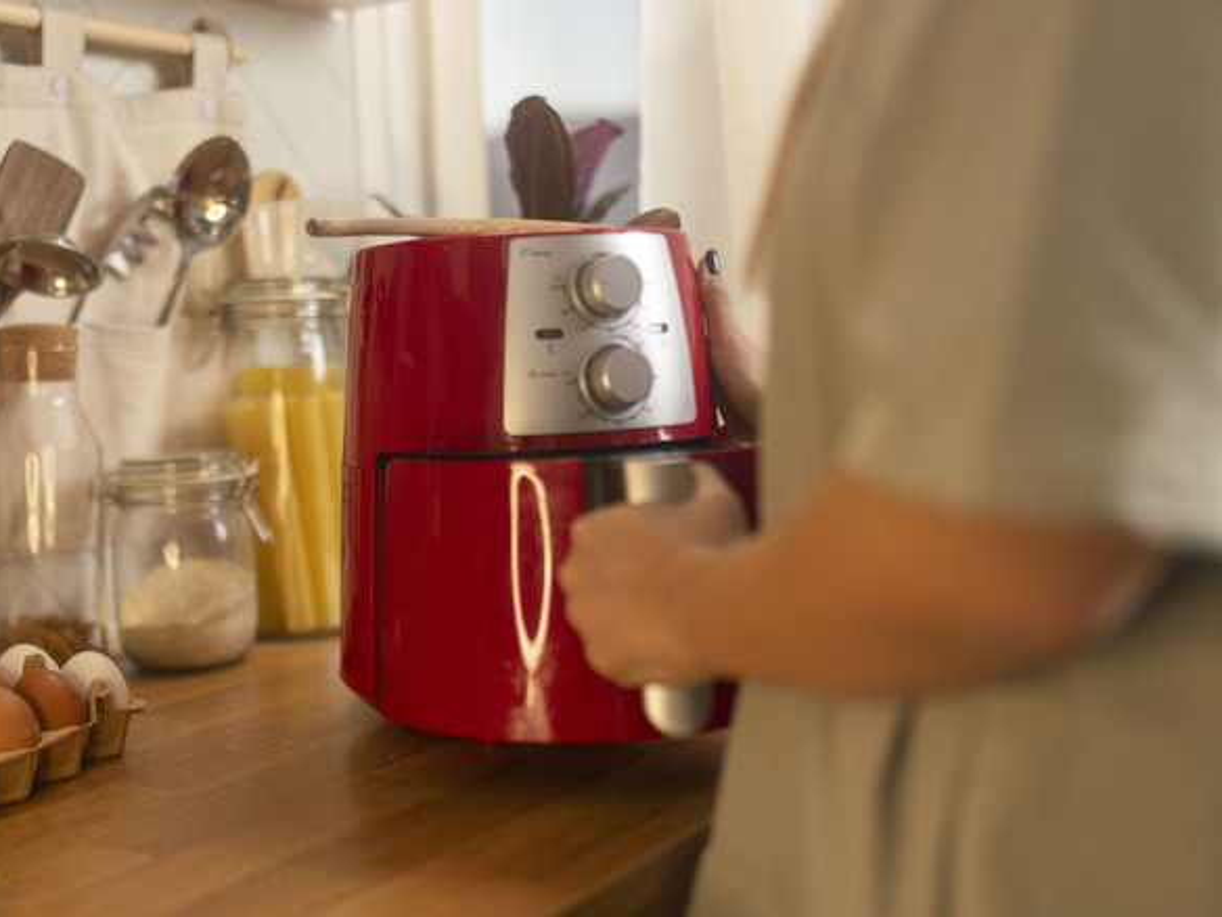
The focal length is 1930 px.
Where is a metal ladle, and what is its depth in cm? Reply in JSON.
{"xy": [206, 206], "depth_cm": 152.2}
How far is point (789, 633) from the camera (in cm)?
83.9
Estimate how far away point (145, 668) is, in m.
1.428
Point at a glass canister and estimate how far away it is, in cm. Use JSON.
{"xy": [291, 438], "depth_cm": 153.1}
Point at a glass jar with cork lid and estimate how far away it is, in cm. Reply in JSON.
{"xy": [42, 501], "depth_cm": 144.2}
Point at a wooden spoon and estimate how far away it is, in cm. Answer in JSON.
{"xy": [471, 225], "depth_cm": 118.1}
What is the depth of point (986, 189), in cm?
80.0
